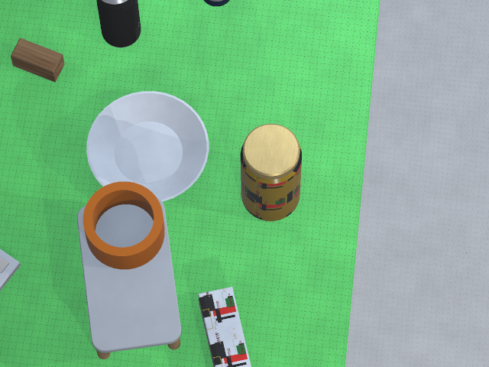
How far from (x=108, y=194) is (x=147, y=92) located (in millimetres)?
204

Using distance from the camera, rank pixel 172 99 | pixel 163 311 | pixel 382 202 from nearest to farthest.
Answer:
1. pixel 163 311
2. pixel 172 99
3. pixel 382 202

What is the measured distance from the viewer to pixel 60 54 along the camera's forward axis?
8.717 ft

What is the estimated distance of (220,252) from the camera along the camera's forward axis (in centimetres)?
258.5

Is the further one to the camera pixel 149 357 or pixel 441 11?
pixel 441 11

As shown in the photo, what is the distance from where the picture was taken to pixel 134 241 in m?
2.52

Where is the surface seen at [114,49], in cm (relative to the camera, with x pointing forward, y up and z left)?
(269.6, 18.0, 17.4)

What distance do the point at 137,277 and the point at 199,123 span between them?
24.4 centimetres

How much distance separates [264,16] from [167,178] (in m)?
0.27

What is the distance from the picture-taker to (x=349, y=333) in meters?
3.40

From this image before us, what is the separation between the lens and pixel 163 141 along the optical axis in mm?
2640

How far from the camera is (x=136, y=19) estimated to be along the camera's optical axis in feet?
8.69

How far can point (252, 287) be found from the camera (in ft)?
8.42

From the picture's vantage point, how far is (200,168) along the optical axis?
2605 millimetres

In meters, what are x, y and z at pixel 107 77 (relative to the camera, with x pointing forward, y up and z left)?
(2.680, 0.141, 0.183)

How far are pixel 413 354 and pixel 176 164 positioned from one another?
0.90m

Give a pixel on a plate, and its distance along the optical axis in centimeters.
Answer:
(148,144), 263.9 centimeters

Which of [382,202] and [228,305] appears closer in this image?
[228,305]
